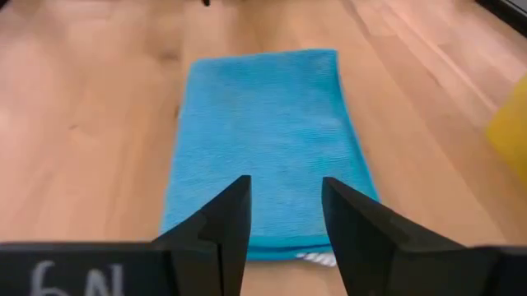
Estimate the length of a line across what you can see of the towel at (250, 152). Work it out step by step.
True size ≈ 14.8 cm
Edges: (176, 149), (365, 159)
Apparent size = sqrt((365 - 176)^2 + (159 - 149)^2) = 189 px
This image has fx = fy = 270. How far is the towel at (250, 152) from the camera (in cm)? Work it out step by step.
Distance = focal length * true size / apparent size = 270 * 14.8 / 189 = 21.1 cm
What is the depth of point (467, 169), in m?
0.228
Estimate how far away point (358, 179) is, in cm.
19.7
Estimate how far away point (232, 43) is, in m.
0.327
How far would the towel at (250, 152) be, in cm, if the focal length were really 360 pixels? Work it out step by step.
Distance = focal length * true size / apparent size = 360 * 14.8 / 189 = 28.2 cm
